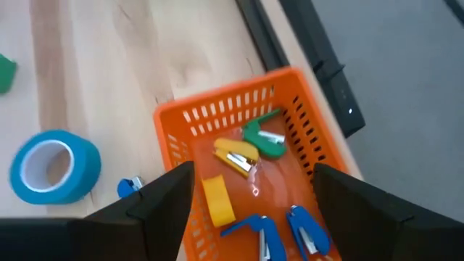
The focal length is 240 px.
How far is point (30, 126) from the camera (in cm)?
22.8
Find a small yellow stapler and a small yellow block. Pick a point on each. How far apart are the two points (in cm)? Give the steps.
Small yellow stapler: pixel (237, 152), depth ~ 19.7 cm
Small yellow block: pixel (220, 206), depth ~ 17.8 cm
Difference in the image plane ~ 4.2 cm
Depth difference = 19.7 - 17.8 = 1.9 cm
Distance = sqrt(difference in the image plane**2 + depth difference**2) = sqrt(4.2**2 + 1.9**2) = 4.6 cm
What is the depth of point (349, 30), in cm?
126.0
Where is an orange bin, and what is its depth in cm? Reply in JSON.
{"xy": [205, 117], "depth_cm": 19.3}
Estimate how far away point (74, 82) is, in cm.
24.1
